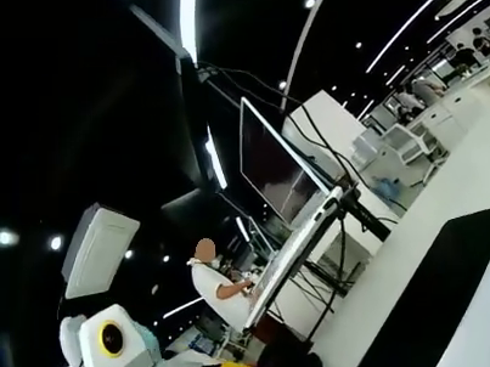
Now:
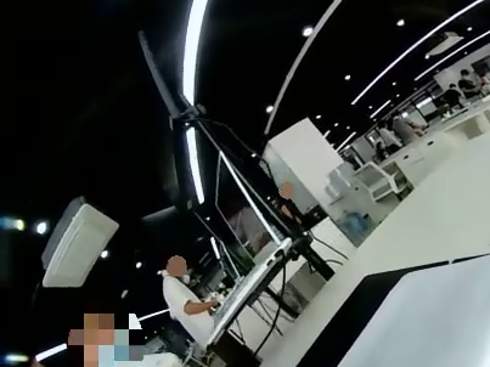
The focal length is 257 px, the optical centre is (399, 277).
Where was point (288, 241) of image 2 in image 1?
[339, 190]
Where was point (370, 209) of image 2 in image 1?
[400, 173]
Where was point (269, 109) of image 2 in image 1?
[282, 85]
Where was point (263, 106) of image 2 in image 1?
[274, 84]
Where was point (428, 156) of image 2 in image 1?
[457, 113]
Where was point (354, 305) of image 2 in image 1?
[446, 255]
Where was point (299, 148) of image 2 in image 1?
[319, 121]
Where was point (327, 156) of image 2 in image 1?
[349, 124]
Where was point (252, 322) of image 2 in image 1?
[290, 298]
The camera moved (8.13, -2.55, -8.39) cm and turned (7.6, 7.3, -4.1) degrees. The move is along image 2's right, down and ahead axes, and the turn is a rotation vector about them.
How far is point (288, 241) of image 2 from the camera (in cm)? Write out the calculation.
Match in image 1: (339, 190)
Lens distortion: too large to triangulate
Estimated depth ~ 47.9 cm
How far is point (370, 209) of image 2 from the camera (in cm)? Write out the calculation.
Match in image 1: (400, 173)
Lens distortion: too large to triangulate
Estimated depth ~ 360.3 cm
